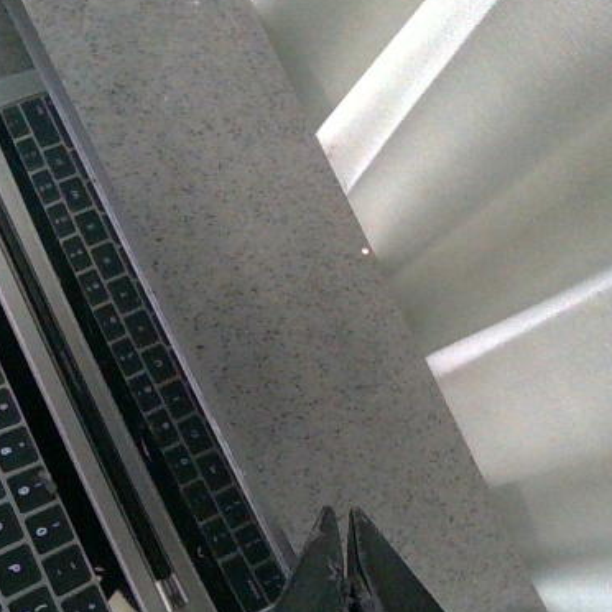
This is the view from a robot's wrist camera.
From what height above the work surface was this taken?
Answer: 30.3cm
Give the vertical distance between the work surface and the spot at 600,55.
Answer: 16.8cm
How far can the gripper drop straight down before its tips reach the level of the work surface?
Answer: 21.5cm
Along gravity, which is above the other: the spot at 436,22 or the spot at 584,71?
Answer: The spot at 584,71
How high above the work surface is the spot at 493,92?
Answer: 12.4cm
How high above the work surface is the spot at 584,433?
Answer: 7.4cm
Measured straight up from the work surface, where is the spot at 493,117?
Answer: 11.4cm
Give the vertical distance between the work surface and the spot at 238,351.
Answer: 0.0cm
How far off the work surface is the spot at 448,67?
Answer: 11.5cm
